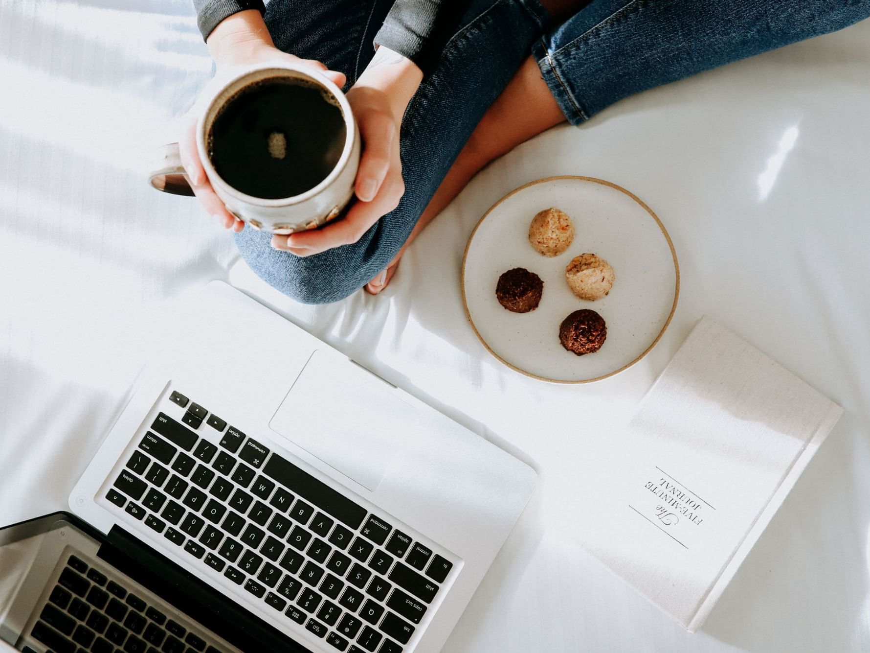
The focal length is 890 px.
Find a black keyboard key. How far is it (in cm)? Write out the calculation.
Position in the image: (314, 491)
Edges: (266, 462), (362, 521)
Apparent size = sqrt((362 - 266)^2 + (521 - 462)^2) = 113 px
Real size: about 9.6 cm
Depth = focal length * real size / apparent size = 890 * 9.6 / 113 = 75.6 cm
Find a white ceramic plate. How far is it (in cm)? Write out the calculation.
Position in the image: (592, 234)
Edges: (462, 293), (676, 262)
Apparent size = sqrt((676 - 462)^2 + (293 - 262)^2) = 216 px
Real size: about 19.1 cm
Depth = focal length * real size / apparent size = 890 * 19.1 / 216 = 78.7 cm
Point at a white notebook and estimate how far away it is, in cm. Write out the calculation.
Position in the image: (704, 469)
Edges: (644, 594), (764, 354)
Apparent size = sqrt((764 - 644)^2 + (594 - 354)^2) = 268 px
Real size: about 23.1 cm
Depth = focal length * real size / apparent size = 890 * 23.1 / 268 = 76.7 cm
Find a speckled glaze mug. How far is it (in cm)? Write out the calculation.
Position in the image: (255, 206)
Edges: (159, 149), (356, 170)
Apparent size = sqrt((356 - 159)^2 + (170 - 149)^2) = 198 px
Real size: about 11.5 cm
Depth = focal length * real size / apparent size = 890 * 11.5 / 198 = 51.7 cm
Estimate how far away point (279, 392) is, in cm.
78.5
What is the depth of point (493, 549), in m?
0.768
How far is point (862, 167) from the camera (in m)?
0.795
